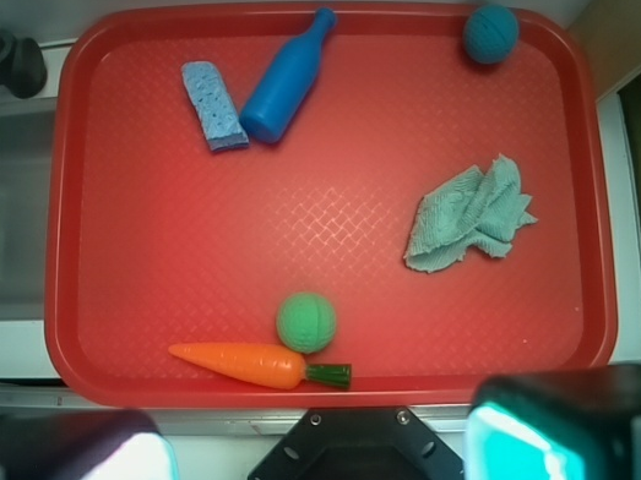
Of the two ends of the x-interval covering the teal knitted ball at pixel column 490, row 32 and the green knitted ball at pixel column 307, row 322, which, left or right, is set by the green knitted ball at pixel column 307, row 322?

left

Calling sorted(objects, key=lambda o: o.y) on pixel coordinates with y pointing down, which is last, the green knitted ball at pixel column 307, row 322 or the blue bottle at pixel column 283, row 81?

the green knitted ball

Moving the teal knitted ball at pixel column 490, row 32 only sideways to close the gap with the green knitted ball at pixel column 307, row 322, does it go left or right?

left

